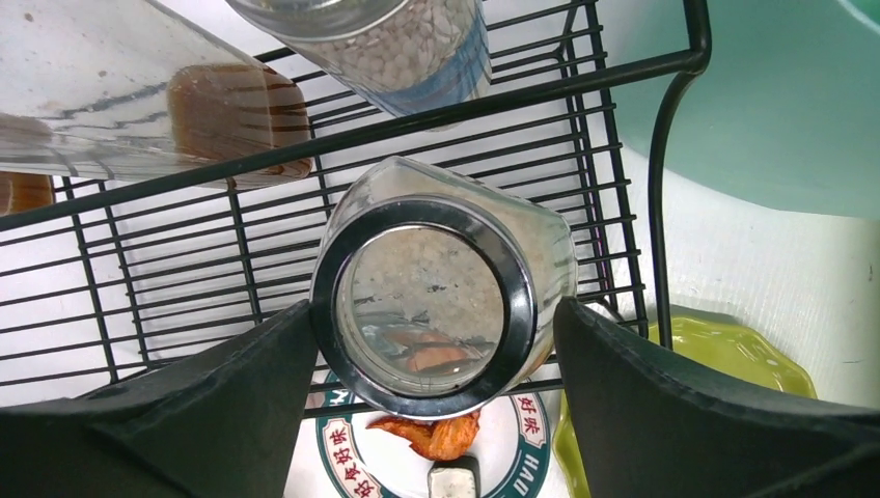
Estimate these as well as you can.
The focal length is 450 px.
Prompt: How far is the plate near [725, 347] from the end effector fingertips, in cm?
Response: About 29.5 centimetres

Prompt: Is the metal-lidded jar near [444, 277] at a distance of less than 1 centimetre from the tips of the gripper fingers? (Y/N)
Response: N

